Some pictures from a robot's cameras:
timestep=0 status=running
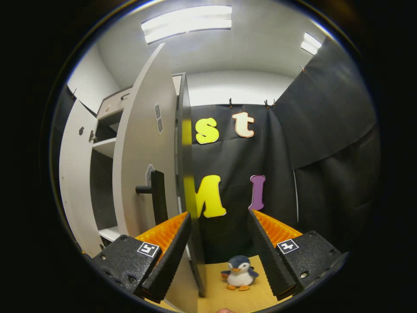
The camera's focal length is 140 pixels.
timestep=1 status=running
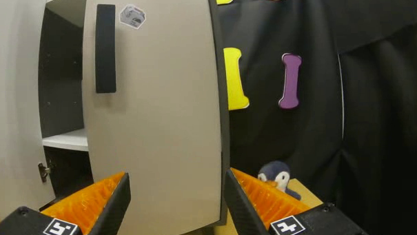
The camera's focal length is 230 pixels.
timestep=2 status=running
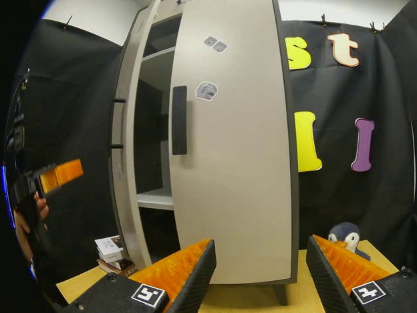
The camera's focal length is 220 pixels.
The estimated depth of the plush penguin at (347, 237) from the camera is 18.2 in.
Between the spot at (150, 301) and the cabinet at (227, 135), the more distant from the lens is the cabinet at (227, 135).
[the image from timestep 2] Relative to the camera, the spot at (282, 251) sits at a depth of 15.3 in.
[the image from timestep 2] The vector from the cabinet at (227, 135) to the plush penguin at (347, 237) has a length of 18.1 in.
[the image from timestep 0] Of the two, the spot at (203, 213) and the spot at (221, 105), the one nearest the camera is the spot at (203, 213).
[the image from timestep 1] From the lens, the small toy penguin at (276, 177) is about 23.2 in away.
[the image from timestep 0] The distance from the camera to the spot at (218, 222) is 34.3 in.
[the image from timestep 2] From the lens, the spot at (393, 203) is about 32.8 in away.
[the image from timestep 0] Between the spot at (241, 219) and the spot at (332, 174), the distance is 30.2 in.
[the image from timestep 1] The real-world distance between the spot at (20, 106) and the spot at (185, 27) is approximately 20.7 in.
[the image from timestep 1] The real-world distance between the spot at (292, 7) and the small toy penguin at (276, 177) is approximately 41.3 in.
